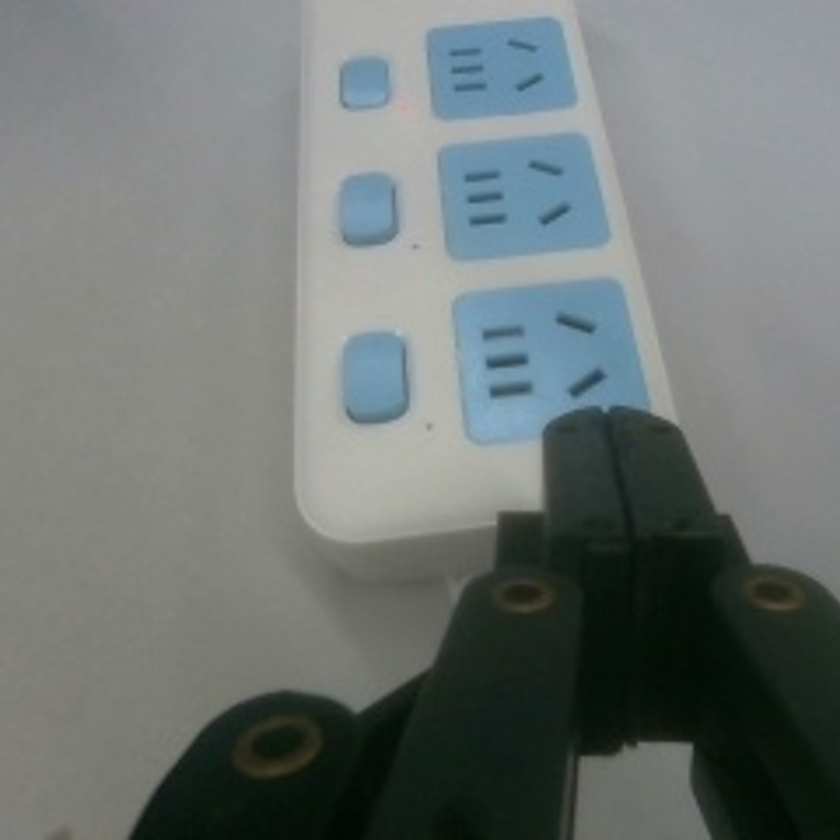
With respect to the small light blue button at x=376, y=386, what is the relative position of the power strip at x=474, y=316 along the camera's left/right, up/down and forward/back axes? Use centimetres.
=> Right by 1.8 cm, up by 1.4 cm, forward by 0.9 cm.
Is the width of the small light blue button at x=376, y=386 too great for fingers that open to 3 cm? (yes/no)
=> No.
